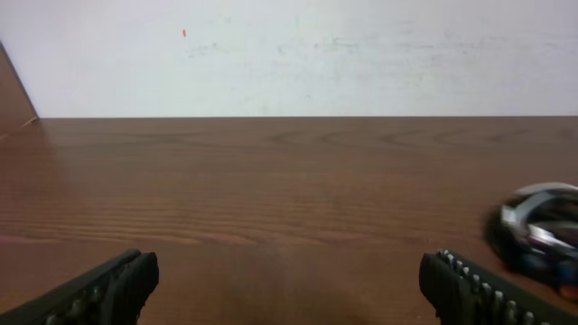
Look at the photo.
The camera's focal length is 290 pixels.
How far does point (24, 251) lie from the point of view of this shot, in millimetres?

312 millimetres, roughly.

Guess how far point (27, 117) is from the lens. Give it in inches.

Approximately 23.7 inches.

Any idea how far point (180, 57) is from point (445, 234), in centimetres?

Approximately 53.1 centimetres.

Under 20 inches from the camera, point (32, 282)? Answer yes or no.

Yes.

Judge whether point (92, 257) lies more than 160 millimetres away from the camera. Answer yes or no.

Yes.

